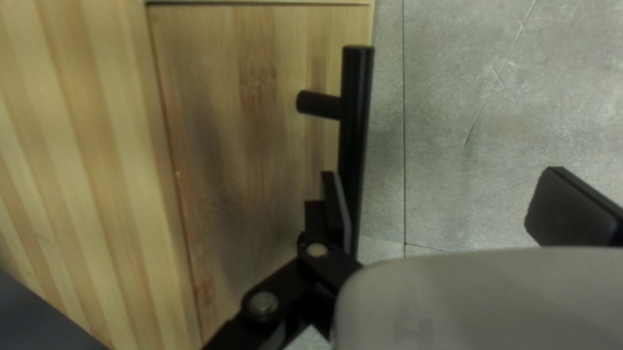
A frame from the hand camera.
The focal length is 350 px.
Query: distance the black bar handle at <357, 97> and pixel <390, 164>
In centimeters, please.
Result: 11.1
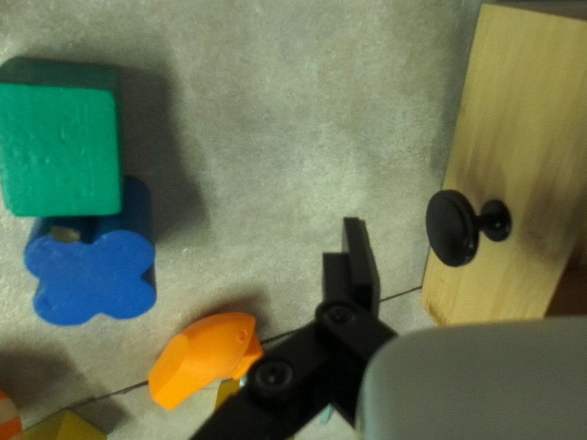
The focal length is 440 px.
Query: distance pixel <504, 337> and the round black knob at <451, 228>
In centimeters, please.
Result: 9.3
